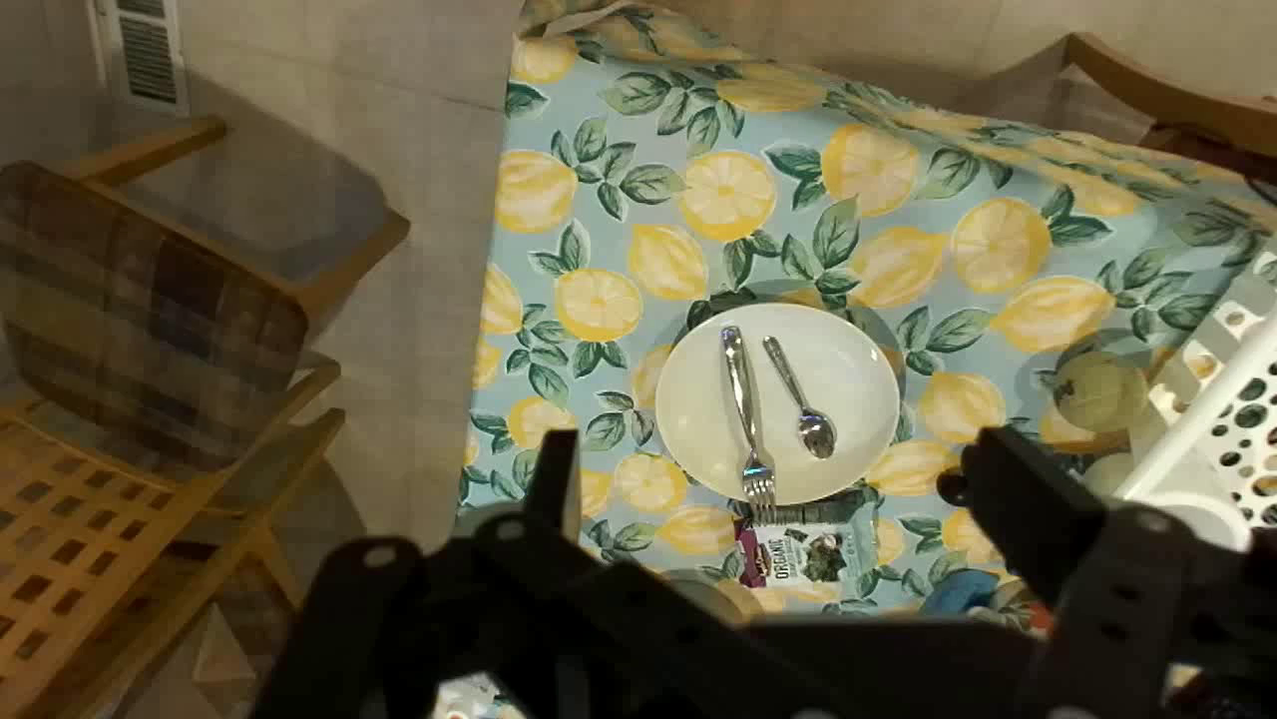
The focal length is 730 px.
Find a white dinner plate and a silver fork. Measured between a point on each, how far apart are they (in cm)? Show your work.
White dinner plate: at (856, 386), depth ≈ 66.6 cm
Silver fork: at (744, 411), depth ≈ 68.8 cm
Difference in the image plane ≈ 10.1 cm
Depth difference = 68.8 − 66.6 = 2.2 cm
Distance = √(difference in the image plane² + depth difference²) = √(10.1² + 2.2²) = 10.3 cm
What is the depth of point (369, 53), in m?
1.28
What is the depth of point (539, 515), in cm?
12.2
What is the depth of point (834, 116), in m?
0.57
